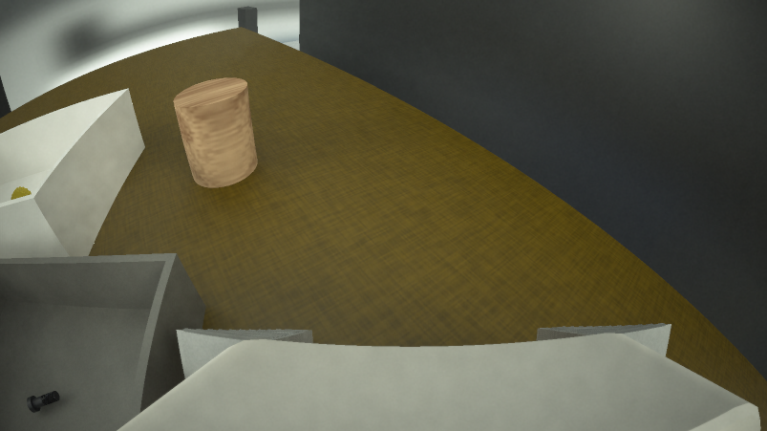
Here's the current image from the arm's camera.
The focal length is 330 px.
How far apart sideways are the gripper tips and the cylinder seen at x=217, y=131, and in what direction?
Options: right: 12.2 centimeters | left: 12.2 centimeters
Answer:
left: 12.2 centimeters
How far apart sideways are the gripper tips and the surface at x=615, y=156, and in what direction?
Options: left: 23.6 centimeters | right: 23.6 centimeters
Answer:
right: 23.6 centimeters
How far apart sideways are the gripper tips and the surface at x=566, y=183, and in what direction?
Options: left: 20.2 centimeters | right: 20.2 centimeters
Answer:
right: 20.2 centimeters
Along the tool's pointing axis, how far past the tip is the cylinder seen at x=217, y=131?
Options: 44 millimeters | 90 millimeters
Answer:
44 millimeters
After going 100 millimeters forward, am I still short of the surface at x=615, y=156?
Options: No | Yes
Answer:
Yes
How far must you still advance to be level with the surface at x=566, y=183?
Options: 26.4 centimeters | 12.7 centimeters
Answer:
26.4 centimeters
